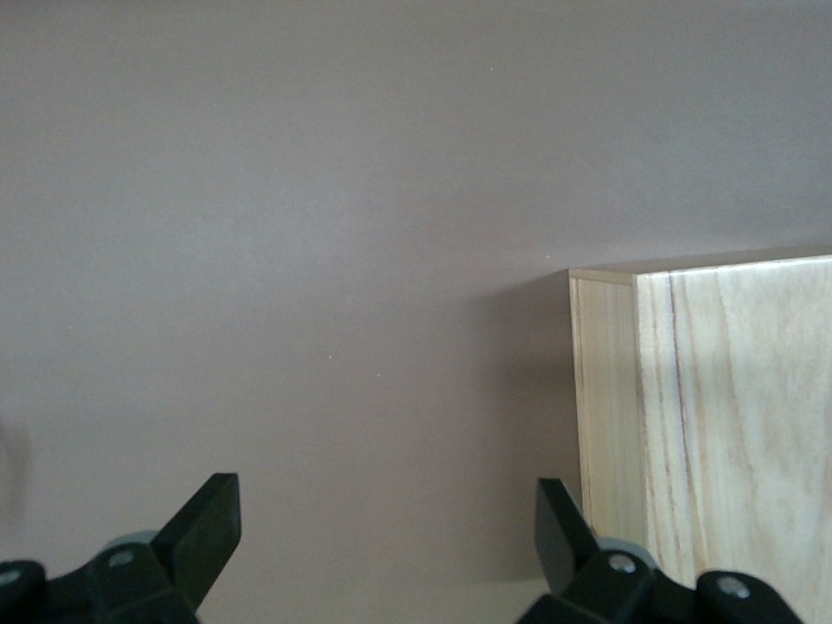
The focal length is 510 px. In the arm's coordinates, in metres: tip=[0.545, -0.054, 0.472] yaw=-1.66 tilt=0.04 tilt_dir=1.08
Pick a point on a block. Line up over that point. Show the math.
Block: at (703, 354)
Going straight down, the gripper lands at: (424, 338)
Offset right in the picture ≈ 0.242 m
Offset up in the picture ≈ 0.008 m, after correcting for the viewing angle (in raw pixels, the point is below the landing spot)
Picture right, in the arm's axes = (cos(yaw), sin(yaw)) = (cos(-1.66), sin(-1.66)) = (-0.089, -0.996)
Picture up, in the arm's axes = (-sin(yaw), cos(yaw)) = (0.996, -0.089)
Move = offset right * picture right + offset up * picture up = 0.242 * (-0.089, -0.996) + 0.008 * (0.996, -0.089) = (-0.014, -0.242) m
Goal = tip + move = (0.545, -0.054) + (-0.014, -0.242) = (0.531, -0.296) m
Distance to move = sqrt((-0.014)^2 + (-0.242)^2) = 0.242 m
Lined up to begin with (within 0.02 m)? 0.242 >= 0.02, so no
